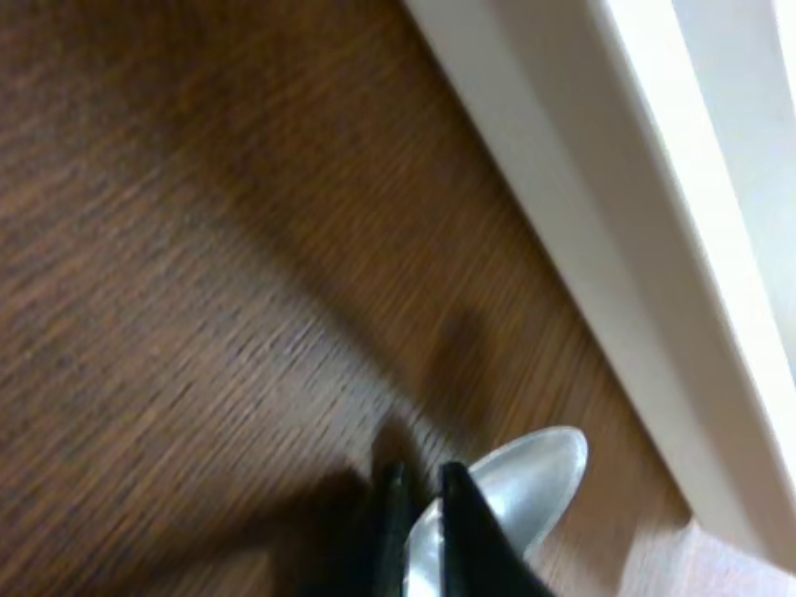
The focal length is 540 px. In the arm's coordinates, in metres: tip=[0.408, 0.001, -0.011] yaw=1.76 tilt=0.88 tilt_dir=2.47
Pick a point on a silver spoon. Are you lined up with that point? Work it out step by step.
Silver spoon: pixel (529, 473)
Spot straight below the gripper: (394, 481)
Gap right in the image ≈ 0.037 m
Gap up in the image ≈ -0.004 m
Image right, in the arm's axes = (cos(yaw), sin(yaw)) = (cos(1.76), sin(1.76)) = (-0.188, 0.982)
Image up, in the arm's axes = (-sin(yaw), cos(yaw)) = (-0.982, -0.188)
Move = gap right * image right + gap up * image up = 0.037 * (-0.188, 0.982) + (-0.004) * (-0.982, -0.188) = (-0.003, 0.037) m
Target = tip + move = (0.408, 0.001) + (-0.003, 0.037) = (0.405, 0.038) m
Distance to move = sqrt((-0.003)^2 + 0.037^2) = 0.037 m
Lined up (within 0.02 m)? 0.037 >= 0.02, so no
